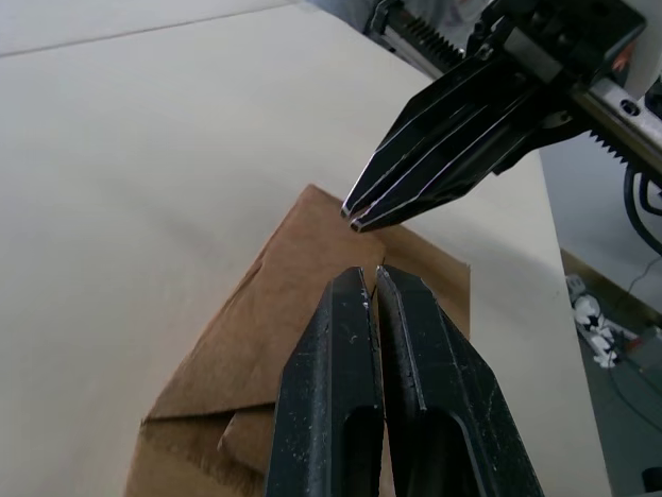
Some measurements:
Q: In the actual world, the point at (318, 260) is how far from the point at (276, 343), in cm?
A: 2.8
Q: The point at (533, 60) — depth, in cm?
A: 12.3
Q: Work out how far the point at (301, 226) is from the point at (221, 237). Answer in cm.
A: 7.4
Q: Tell me the depth offset from the point at (301, 226) to the point at (221, 237). Answer in cm.
A: 6.3
Q: What's the depth to the point at (276, 343), in cm?
A: 9.8
Q: Between the point at (533, 60) and the point at (481, 36), how far is it, in cm?
A: 2.2
Q: the camera and the point at (318, 260) less than 6 cm apart?
A: No
Q: I need to know: is the point at (291, 415) over 4 cm from the camera?
A: Yes
